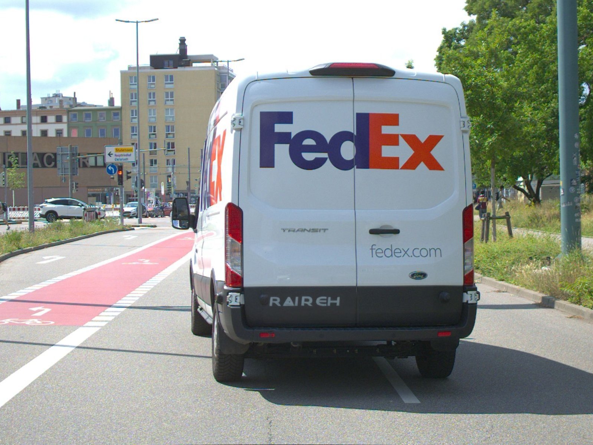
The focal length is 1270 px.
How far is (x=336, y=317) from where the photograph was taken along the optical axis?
30.7ft

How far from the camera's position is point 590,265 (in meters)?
18.9

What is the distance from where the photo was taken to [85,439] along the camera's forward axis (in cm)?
804

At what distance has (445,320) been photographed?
9.39 metres

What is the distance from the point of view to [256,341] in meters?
9.24

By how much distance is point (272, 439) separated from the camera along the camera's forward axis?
821 cm

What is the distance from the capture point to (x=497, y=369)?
11.5 m

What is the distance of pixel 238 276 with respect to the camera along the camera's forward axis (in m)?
9.45

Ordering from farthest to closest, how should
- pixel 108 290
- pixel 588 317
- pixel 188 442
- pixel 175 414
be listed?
pixel 108 290, pixel 588 317, pixel 175 414, pixel 188 442

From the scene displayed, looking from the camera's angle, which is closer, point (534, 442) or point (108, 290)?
point (534, 442)

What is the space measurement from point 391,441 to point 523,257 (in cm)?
1501

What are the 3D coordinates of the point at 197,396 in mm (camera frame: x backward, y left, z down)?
(-9868, 769, 1347)

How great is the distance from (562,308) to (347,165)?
9.47 metres

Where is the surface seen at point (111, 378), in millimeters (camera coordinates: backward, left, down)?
(-10790, 1580, 1322)

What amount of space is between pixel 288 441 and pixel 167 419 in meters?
1.13

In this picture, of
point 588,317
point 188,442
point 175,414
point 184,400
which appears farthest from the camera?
point 588,317

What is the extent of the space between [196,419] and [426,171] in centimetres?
248

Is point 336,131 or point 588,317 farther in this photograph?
point 588,317

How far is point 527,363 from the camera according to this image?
1203cm

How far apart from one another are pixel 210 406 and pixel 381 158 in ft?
7.27

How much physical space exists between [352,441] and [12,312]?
32.4 feet

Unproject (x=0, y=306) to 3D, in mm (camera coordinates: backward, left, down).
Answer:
(-17884, 4186, 1183)

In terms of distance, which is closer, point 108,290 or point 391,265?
point 391,265
